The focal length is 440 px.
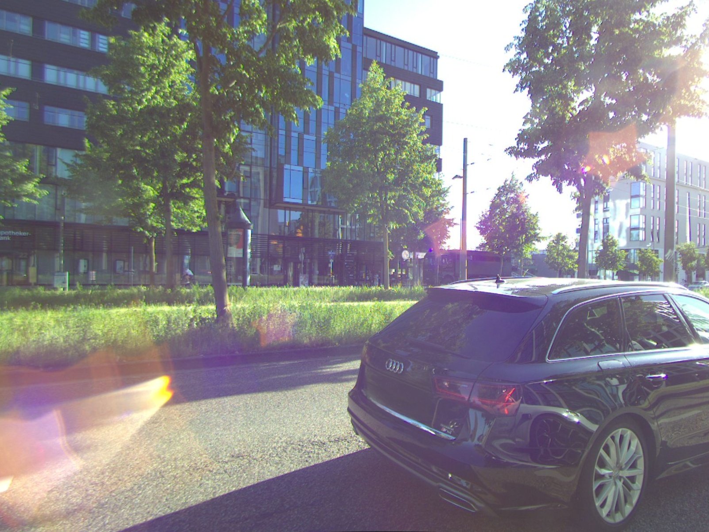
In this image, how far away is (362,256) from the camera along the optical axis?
164 feet

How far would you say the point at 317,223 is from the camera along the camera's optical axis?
157 feet

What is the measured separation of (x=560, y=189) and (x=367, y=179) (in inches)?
365

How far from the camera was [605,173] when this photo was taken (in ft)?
42.5

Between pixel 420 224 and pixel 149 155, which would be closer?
pixel 149 155

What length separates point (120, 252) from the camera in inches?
1559

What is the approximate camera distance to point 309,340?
294 inches

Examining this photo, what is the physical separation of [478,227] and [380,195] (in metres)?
23.8

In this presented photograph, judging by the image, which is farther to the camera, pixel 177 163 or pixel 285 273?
pixel 285 273

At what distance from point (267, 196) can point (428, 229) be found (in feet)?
60.7

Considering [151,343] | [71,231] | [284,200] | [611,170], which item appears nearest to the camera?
[151,343]

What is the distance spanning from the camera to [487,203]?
40.9 m

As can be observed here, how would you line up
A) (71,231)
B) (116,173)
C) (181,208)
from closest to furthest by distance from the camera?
1. (116,173)
2. (181,208)
3. (71,231)

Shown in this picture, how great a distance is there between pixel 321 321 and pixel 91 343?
332 centimetres

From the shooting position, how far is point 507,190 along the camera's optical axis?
40.6 meters

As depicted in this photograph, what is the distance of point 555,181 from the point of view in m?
12.5

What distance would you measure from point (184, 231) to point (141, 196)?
689 inches

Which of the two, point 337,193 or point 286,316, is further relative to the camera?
point 337,193

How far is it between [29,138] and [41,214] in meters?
5.80

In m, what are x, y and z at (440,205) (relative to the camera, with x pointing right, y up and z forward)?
(7.12, 4.78, 35.33)

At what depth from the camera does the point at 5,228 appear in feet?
117

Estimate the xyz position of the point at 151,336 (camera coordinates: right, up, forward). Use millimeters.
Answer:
(-3040, -1016, 6812)

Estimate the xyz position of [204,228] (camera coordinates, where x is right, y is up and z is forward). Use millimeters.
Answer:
(-2520, 605, 7600)
